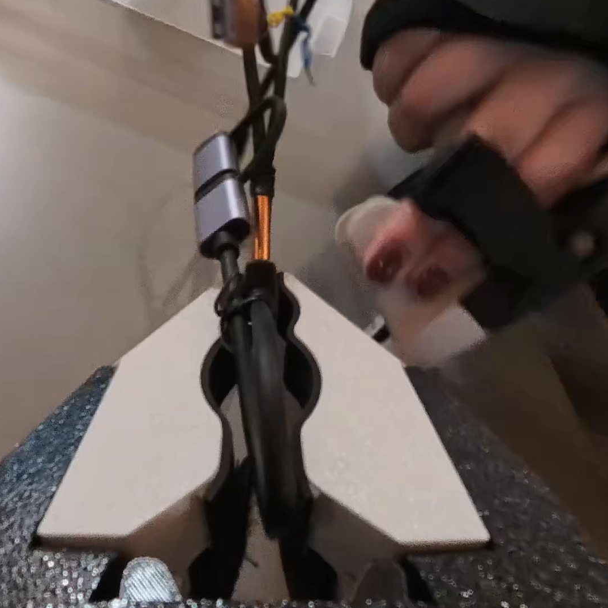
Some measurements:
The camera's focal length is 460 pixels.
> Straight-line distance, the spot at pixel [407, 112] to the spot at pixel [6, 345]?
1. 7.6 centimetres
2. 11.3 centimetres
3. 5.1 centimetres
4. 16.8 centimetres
4
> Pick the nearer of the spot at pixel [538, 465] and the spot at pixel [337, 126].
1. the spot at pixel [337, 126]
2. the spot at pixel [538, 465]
2
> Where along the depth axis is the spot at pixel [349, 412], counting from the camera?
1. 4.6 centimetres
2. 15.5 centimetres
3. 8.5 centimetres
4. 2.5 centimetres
3
